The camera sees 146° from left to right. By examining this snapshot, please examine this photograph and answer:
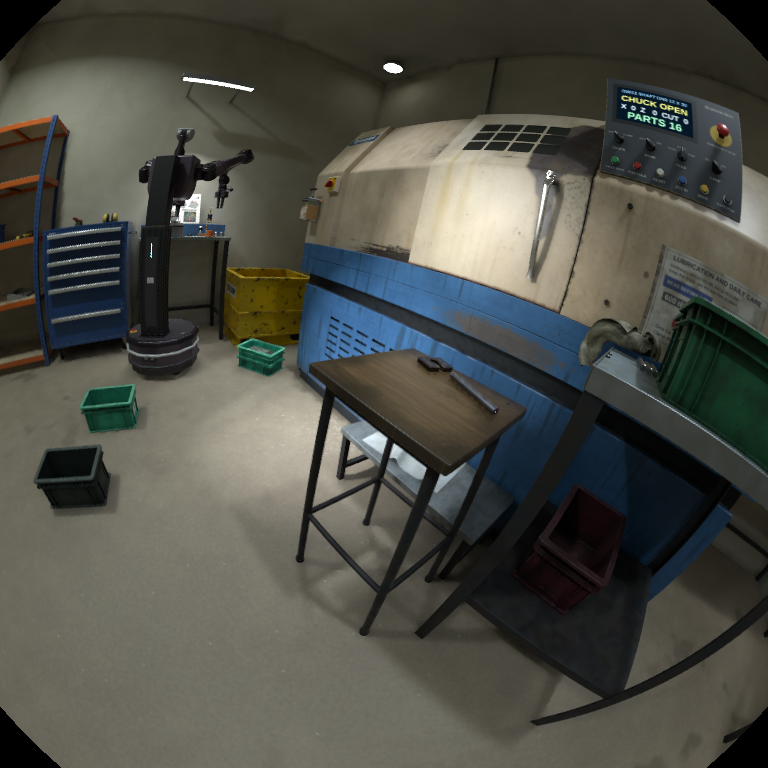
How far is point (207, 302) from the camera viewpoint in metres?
2.398

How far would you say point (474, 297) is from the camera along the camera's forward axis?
3.122 feet

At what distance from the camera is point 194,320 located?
7.816ft

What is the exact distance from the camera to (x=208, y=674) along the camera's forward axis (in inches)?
16.03

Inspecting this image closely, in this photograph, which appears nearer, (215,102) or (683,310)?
(683,310)

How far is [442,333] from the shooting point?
1.141m

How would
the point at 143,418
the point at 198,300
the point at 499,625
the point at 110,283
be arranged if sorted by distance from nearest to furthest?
the point at 499,625
the point at 143,418
the point at 110,283
the point at 198,300

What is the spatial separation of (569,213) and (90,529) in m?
1.842

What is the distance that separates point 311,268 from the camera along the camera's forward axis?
5.402 feet

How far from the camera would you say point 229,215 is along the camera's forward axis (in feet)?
7.040

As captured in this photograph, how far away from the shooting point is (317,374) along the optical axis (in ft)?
1.728

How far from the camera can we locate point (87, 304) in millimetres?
1323

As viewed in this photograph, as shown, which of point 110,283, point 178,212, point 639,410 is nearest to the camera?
point 639,410

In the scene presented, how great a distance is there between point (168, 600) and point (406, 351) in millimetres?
977

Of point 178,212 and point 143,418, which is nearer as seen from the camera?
point 143,418

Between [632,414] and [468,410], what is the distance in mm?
271

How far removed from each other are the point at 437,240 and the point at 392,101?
2819 mm

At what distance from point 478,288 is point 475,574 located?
83.0 cm

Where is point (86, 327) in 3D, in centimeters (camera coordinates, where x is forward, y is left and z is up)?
(137.6, 211.4, 40.2)

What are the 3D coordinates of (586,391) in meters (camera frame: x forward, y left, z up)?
(0.321, -0.254, -0.009)

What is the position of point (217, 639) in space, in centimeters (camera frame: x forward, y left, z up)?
(50.8, 44.1, -67.6)

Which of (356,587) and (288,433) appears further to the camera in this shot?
(288,433)

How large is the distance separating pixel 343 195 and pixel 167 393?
1.475 meters
